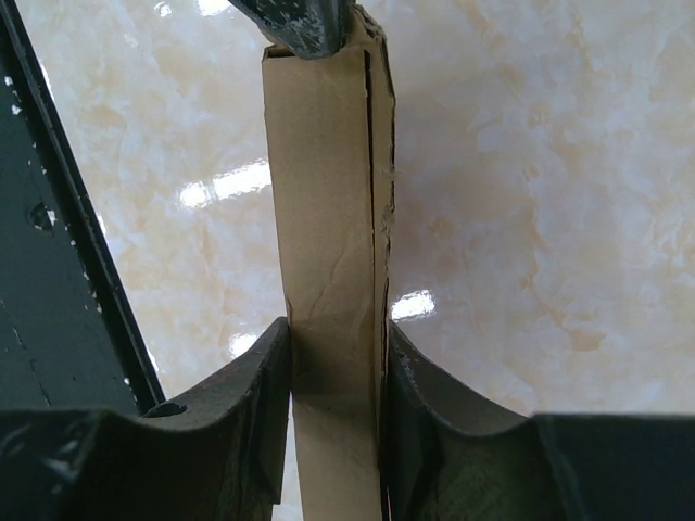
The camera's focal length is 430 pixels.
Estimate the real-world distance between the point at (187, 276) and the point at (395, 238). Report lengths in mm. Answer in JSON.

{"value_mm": 135}

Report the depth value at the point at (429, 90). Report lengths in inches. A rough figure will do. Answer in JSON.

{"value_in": 9}

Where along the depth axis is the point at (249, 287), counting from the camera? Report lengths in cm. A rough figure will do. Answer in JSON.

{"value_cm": 27}

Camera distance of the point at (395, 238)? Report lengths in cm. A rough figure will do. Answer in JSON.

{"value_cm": 25}

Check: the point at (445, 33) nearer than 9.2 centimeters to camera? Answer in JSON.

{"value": false}

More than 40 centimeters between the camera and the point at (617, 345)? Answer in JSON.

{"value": false}

